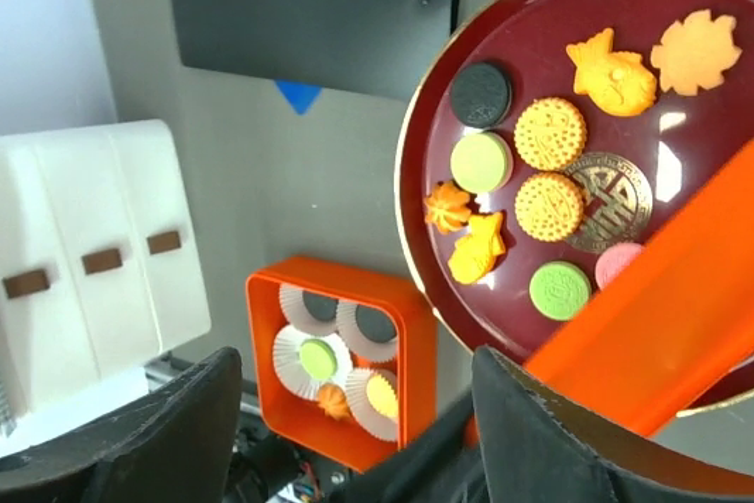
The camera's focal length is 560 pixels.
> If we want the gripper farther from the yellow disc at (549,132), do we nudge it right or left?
Left.
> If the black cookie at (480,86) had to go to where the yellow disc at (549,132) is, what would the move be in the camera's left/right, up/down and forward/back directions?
4.3cm to the right, then 3.7cm down, then 1.7cm back.
